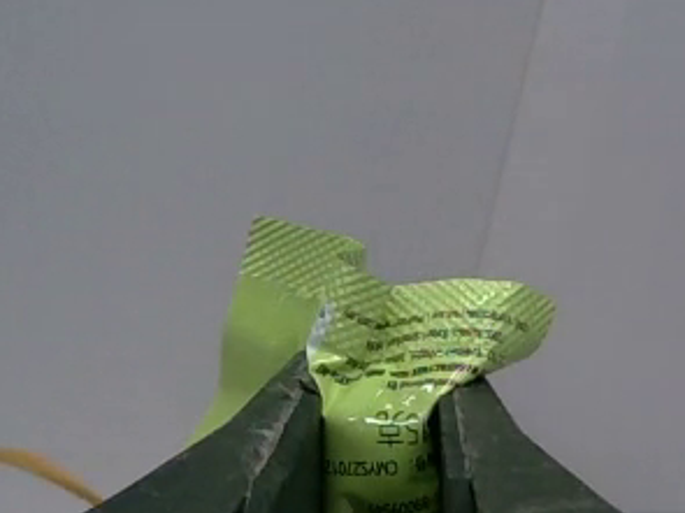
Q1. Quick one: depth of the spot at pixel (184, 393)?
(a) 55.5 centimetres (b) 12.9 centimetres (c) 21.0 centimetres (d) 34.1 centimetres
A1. a

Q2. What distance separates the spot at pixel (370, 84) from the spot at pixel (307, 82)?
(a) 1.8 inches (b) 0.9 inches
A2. a

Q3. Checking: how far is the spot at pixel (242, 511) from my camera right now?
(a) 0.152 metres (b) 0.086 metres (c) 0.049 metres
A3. b

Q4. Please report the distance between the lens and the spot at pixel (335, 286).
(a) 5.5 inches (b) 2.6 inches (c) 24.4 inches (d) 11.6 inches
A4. a

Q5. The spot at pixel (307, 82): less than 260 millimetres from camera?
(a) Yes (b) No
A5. b

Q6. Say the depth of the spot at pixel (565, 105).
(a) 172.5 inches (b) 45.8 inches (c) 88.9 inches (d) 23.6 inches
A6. d

